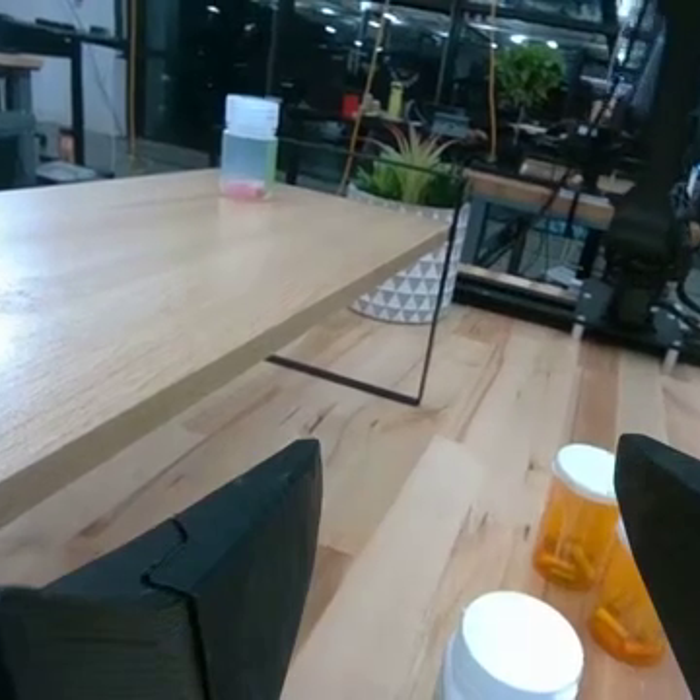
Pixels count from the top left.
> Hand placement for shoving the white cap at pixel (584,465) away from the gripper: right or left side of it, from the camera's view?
left
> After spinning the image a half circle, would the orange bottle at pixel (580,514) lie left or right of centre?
left
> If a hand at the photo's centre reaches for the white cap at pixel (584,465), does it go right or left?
right
